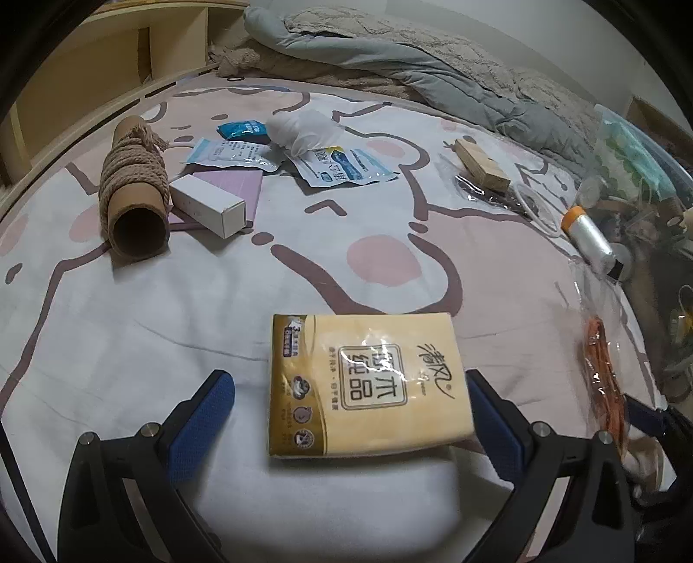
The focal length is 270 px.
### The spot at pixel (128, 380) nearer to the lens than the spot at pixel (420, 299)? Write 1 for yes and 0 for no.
1

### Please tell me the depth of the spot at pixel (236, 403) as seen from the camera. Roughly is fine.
About 9cm.

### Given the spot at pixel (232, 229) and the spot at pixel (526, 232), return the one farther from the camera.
The spot at pixel (526, 232).

